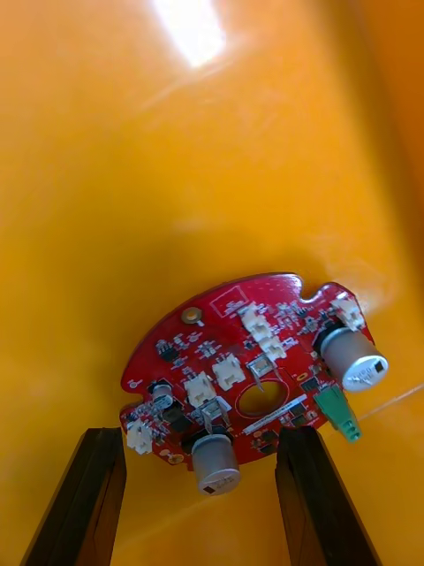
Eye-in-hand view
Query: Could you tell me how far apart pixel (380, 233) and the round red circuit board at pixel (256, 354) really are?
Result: about 5.9 cm
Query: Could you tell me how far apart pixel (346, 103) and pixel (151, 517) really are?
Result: about 18.1 cm
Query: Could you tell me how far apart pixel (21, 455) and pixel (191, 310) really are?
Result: about 9.3 cm
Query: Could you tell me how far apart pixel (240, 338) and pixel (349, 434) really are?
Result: about 6.0 cm
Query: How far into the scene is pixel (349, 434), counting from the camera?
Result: about 12.7 cm
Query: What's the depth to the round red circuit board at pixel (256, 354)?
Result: about 11.6 cm
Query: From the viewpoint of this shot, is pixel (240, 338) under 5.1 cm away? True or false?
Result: false
